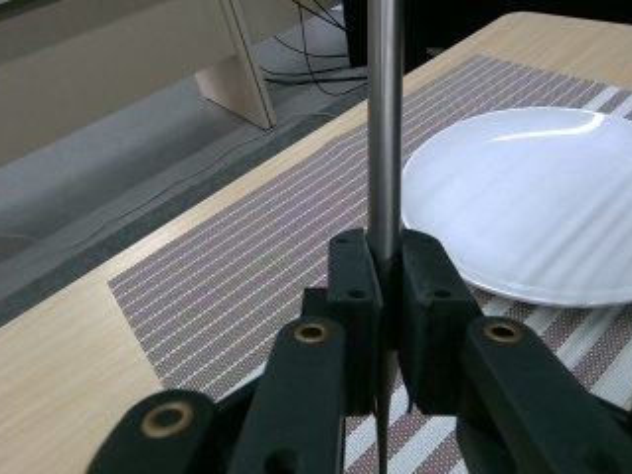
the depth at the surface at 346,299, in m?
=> 0.071
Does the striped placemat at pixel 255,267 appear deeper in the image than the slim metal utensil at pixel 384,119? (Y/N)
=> Y
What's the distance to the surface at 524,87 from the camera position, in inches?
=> 16.0
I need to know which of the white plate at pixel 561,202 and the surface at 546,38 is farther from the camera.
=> surface at 546,38
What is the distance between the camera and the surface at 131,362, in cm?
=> 28.2
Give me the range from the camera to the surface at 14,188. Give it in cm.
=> 188.4
